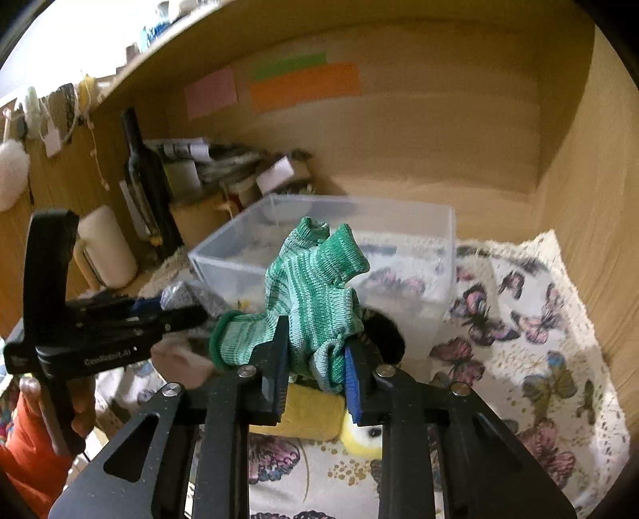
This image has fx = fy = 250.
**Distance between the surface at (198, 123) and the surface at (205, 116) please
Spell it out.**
three centimetres

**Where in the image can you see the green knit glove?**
(315, 288)

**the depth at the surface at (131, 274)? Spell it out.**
thirty-eight centimetres

